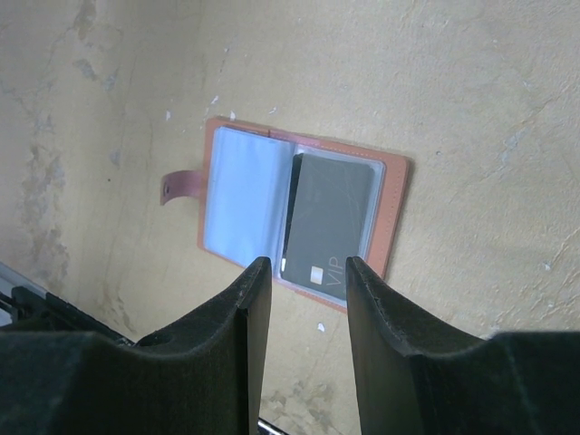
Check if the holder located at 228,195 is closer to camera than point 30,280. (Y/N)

Y

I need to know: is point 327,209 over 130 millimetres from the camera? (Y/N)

Y

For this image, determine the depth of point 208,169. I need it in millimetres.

It's about 308 millimetres away.

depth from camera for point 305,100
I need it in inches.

Around 10.1 inches.

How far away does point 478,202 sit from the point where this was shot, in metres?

Point 478,202 sits about 0.204 metres away.

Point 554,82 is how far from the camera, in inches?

That's 7.0 inches.

